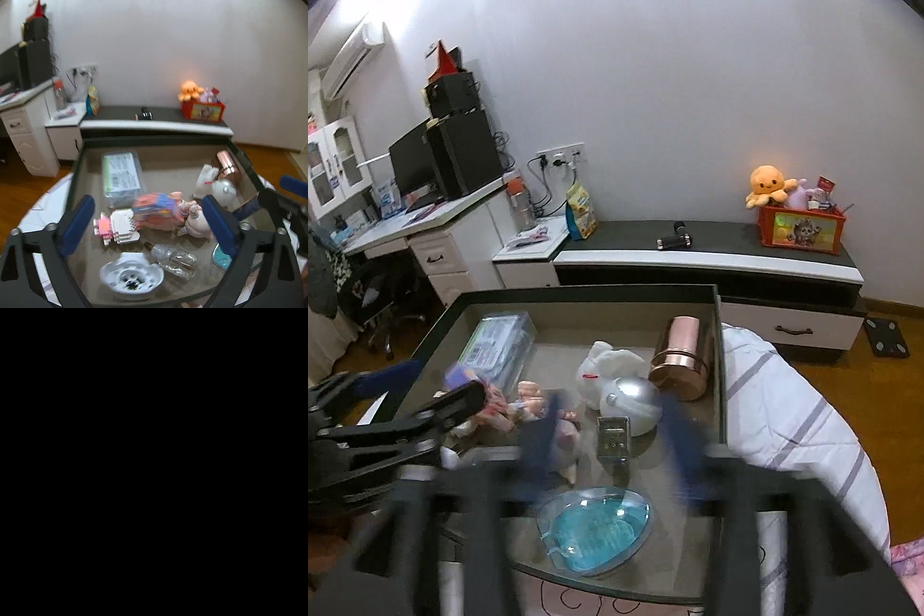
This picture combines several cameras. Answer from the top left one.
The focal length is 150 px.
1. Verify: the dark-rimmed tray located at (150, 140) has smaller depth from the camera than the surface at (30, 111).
Yes
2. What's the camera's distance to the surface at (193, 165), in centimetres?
Around 27.6 centimetres
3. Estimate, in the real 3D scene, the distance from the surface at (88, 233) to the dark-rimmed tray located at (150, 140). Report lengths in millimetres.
Around 174 millimetres
